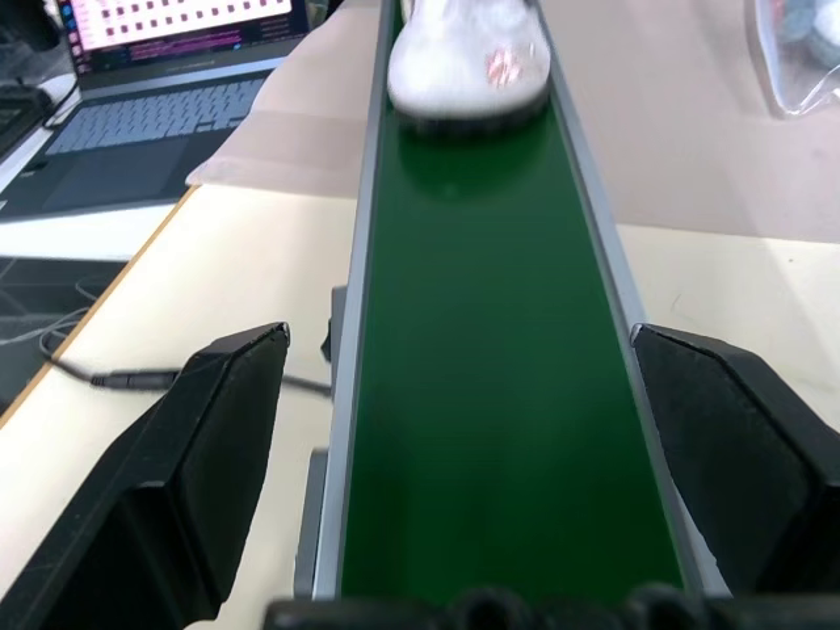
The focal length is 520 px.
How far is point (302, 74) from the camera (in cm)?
44.0
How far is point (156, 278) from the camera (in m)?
0.30
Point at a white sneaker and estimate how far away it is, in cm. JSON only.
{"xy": [470, 59], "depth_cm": 18.9}
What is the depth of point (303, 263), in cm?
29.3
